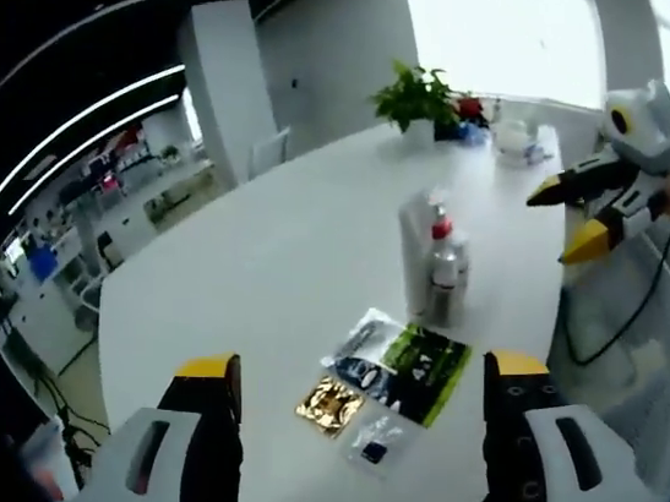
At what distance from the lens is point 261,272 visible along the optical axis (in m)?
0.52

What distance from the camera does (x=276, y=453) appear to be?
22.8 centimetres

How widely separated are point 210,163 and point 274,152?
1.25 metres

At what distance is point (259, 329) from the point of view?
395 mm

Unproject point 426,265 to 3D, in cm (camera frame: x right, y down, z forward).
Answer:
(9.9, 1.5, 26.7)

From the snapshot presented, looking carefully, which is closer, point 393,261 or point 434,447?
point 434,447

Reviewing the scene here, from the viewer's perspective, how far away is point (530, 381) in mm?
69

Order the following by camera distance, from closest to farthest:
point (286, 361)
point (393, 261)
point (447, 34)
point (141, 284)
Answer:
point (286, 361)
point (393, 261)
point (141, 284)
point (447, 34)

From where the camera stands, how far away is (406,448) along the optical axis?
8.14 inches

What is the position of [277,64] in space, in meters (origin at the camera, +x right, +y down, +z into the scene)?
(-0.822, -2.470, 2.746)

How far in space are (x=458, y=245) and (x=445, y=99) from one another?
895 millimetres

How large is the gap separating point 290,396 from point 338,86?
305.6cm

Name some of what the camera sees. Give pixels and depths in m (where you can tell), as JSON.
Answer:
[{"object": "potted plant", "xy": [417, 97], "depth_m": 0.886}, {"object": "bright window", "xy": [508, 18]}, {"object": "white pillar", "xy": [228, 87], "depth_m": 2.125}]

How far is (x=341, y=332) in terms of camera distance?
1.179ft

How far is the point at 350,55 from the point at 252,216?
2491mm

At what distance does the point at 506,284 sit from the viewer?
0.34 m

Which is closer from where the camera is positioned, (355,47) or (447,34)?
(447,34)

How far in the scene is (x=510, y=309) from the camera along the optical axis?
0.30 meters
